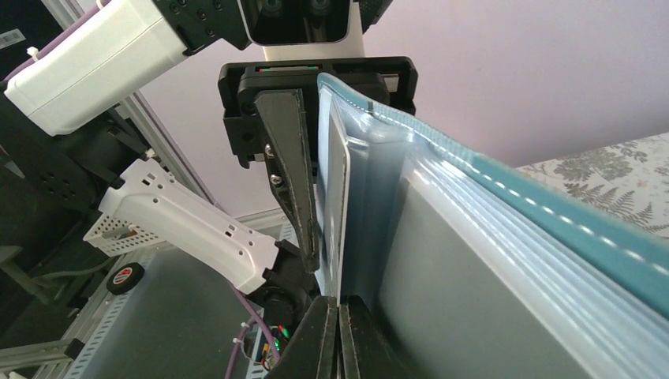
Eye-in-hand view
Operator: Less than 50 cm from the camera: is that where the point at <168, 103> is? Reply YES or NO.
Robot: NO
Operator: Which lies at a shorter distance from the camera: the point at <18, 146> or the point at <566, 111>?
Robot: point at <18, 146>
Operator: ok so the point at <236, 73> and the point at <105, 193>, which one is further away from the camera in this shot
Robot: point at <105, 193>
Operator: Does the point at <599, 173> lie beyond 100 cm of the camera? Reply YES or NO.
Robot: NO
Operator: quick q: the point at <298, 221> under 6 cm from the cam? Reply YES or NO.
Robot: NO
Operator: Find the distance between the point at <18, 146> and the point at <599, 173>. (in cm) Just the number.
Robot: 76.8
